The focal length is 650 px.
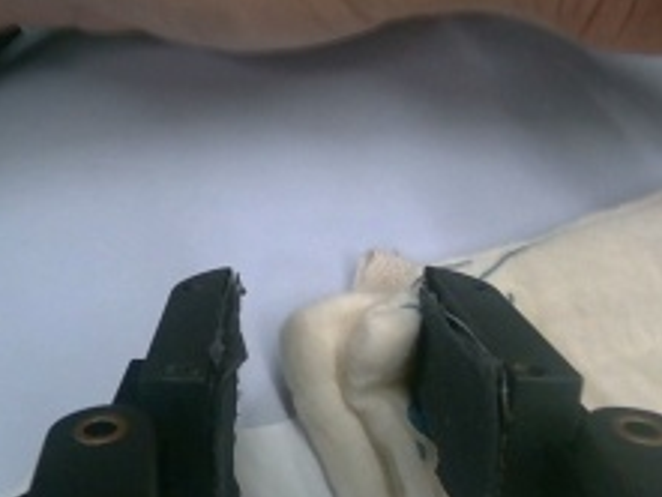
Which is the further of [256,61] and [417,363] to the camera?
[256,61]

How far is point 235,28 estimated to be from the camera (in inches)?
4.58

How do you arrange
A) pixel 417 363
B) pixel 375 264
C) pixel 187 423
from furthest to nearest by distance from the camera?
pixel 375 264 > pixel 417 363 > pixel 187 423

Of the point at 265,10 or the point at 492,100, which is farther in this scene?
the point at 492,100

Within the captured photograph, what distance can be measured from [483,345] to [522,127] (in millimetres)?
77

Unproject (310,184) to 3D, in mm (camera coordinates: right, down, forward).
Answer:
(-5, -13, 137)

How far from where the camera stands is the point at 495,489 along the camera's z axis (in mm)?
73

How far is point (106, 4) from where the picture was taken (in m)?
0.12

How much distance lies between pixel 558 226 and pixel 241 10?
0.07m

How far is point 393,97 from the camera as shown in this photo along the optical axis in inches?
5.78

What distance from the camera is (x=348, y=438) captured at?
0.09 metres

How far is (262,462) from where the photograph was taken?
0.09m

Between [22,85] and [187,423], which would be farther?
[22,85]

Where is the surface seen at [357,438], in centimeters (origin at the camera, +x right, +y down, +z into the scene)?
(0.4, 2.7, 9.3)

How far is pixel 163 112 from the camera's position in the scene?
0.491 feet

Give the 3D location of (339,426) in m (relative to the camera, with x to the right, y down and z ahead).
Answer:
(0.001, 0.026, 0.093)

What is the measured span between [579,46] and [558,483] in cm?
11.0

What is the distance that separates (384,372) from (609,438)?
1.30 inches

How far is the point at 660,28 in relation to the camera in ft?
0.36

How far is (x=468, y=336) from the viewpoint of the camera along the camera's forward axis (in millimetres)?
81

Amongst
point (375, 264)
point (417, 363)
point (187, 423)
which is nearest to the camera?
point (187, 423)

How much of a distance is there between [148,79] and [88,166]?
0.03m
